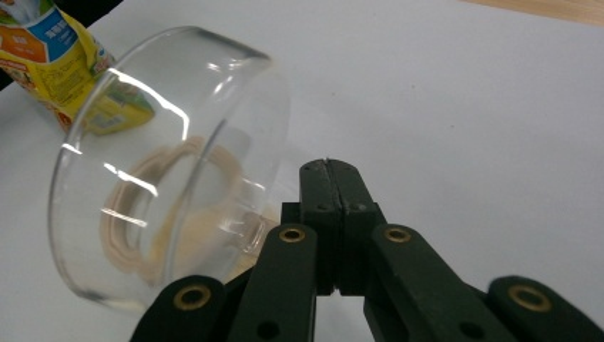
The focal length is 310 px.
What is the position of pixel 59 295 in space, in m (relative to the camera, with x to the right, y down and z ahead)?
(-0.199, 0.103, 0.253)

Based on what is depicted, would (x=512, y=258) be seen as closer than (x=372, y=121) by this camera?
Yes

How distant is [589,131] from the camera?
0.707ft

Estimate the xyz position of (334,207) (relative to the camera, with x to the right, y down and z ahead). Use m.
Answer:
(0.009, 0.010, 0.083)

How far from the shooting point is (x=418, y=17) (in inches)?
12.46

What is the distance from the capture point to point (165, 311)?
2.05 inches

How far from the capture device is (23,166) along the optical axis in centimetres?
34.8

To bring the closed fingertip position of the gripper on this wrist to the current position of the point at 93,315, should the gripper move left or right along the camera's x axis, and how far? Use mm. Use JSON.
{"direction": "left", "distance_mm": 169}

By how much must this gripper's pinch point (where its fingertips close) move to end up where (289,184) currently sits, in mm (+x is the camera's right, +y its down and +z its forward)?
(-18, 5, 141)

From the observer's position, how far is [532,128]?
0.227 m

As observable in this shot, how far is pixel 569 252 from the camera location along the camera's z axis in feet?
0.597

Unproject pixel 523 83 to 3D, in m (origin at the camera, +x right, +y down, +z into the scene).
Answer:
(0.179, -0.070, 0.248)

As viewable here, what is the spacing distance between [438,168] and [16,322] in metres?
0.355

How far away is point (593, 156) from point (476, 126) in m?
0.073

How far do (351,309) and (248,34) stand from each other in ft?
1.053

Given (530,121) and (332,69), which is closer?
(530,121)

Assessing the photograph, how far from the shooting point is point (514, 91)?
0.246 meters

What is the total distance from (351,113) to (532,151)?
0.451 ft

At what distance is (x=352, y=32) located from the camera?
0.330 meters

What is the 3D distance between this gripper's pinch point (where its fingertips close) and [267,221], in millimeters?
133

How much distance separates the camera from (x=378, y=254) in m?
0.069

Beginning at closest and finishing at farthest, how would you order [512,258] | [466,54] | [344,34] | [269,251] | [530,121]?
[269,251], [512,258], [530,121], [466,54], [344,34]

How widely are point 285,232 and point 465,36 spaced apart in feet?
0.986

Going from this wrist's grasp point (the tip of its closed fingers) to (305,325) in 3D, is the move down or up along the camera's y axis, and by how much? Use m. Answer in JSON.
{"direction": "down", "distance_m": 0.017}

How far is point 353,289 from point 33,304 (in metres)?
0.302

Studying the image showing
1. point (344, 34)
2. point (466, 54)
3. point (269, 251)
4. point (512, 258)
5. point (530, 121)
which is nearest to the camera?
point (269, 251)

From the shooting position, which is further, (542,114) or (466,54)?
(466,54)
